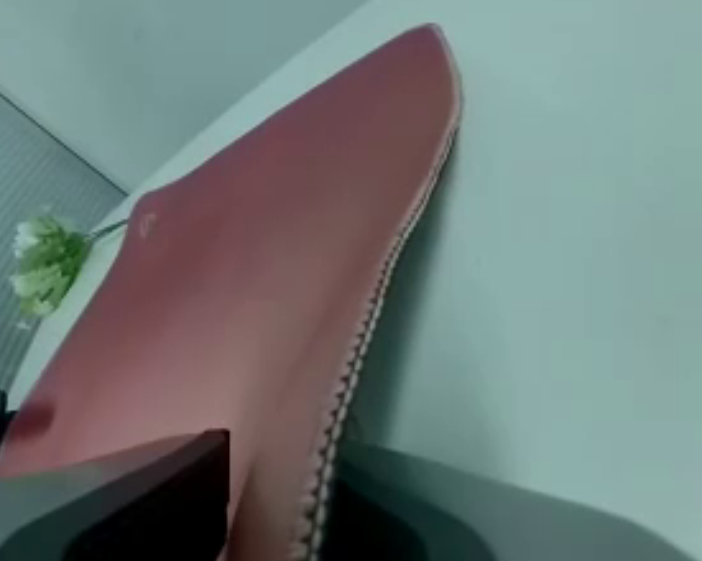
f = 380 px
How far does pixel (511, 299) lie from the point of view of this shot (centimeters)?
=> 13.9cm
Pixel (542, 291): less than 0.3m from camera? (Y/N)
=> Y
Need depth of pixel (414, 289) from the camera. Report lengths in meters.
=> 0.166m
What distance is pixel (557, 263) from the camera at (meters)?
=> 0.135m
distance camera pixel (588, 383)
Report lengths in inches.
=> 4.4in
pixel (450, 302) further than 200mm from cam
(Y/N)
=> N
